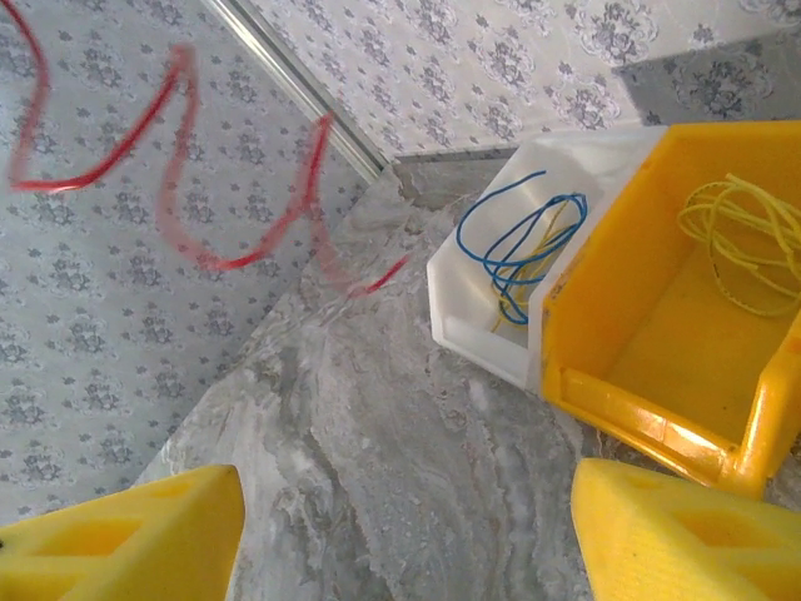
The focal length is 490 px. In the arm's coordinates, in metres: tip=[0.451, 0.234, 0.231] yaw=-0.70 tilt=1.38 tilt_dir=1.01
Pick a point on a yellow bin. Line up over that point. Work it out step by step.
Yellow bin: pixel (688, 376)
Where the gripper would land: below the picture
Error right in the picture ≈ 0.060 m
Error up in the picture ≈ 0.137 m
Picture right, in the arm's axes = (cos(yaw), sin(yaw)) = (cos(-0.70), sin(-0.70)) = (0.765, -0.644)
Picture up, in the arm's axes = (-sin(yaw), cos(yaw)) = (0.644, 0.765)
Move = error right × picture right + error up × picture up = 0.060 × (0.765, -0.644) + 0.137 × (0.644, 0.765) = (0.134, 0.066) m
Goal = tip + move = (0.451, 0.234) + (0.134, 0.066) = (0.585, 0.300) m
Length of the move = √(0.134² + 0.066²) = 0.149 m
Lined up before the move (within 0.02 m)? 0.149 ≥ 0.02, so no
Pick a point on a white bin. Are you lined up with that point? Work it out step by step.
White bin: pixel (593, 163)
Where the gripper would land: below the picture
Error right in the picture ≈ 0.081 m
Error up in the picture ≈ 0.294 m
Picture right, in the arm's axes = (cos(yaw), sin(yaw)) = (cos(-0.70), sin(-0.70)) = (0.765, -0.644)
Picture up, in the arm's axes = (-sin(yaw), cos(yaw)) = (0.644, 0.765)
Move = error right × picture right + error up × picture up = 0.081 × (0.765, -0.644) + 0.294 × (0.644, 0.765) = (0.251, 0.173) m
Goal = tip + move = (0.451, 0.234) + (0.251, 0.173) = (0.702, 0.407) m
Length of the move = √(0.251² + 0.173²) = 0.305 m
Lined up (within 0.02 m)? 0.305 ≥ 0.02, so no
